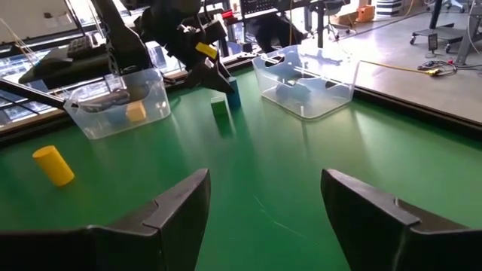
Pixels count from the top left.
Forward distance along the tool axis, fingertips to the small green block at pixel (219, 107) (cm)?
=> 41.9
Relative to the gripper, how far over to the left or right is the small green block at pixel (219, 107) (cm)?
=> left by 6.9
